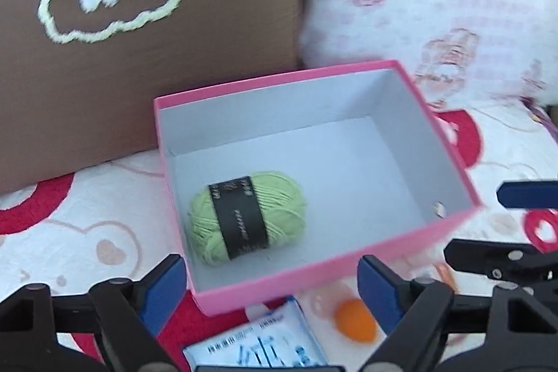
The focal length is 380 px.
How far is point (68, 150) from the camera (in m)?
0.40
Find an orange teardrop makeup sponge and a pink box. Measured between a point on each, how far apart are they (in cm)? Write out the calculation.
Orange teardrop makeup sponge: pixel (357, 324), depth ≈ 35.6 cm
Pink box: pixel (380, 173), depth ≈ 47.6 cm
Gap in the image plane ≈ 16.0 cm
Depth gap = 47.6 − 35.6 = 12.0 cm
Distance = √(gap in the image plane² + depth gap²) = √(16.0² + 12.0²) = 20.0 cm
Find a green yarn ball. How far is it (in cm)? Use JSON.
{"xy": [280, 194], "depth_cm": 36.6}
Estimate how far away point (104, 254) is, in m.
0.39
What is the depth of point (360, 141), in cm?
49.8
